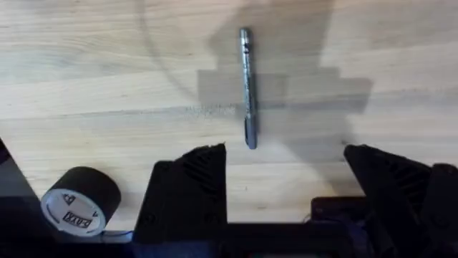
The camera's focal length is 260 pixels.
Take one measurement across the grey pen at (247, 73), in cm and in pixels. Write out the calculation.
Actual span ≈ 14.1 cm
Edges: (245, 28), (252, 149)
Apparent span = √((252 − 245)² + (149 − 28)²) = 121 px
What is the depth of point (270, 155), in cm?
33.9
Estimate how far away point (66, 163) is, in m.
0.388
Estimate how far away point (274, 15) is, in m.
0.256
